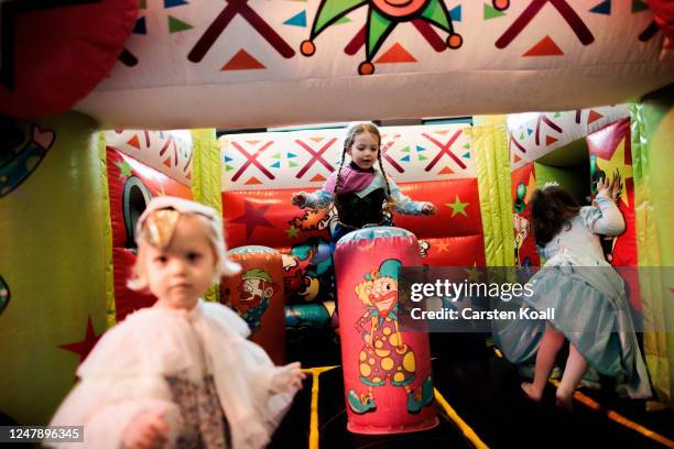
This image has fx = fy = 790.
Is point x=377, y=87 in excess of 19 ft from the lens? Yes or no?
no
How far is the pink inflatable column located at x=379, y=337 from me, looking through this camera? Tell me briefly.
It's about 10.4 ft away.
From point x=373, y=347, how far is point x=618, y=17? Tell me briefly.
Around 5.3 ft, point to point.
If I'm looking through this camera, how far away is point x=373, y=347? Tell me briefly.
Its depth is about 10.5 ft.
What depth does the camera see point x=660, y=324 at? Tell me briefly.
It's about 10.8 ft away.
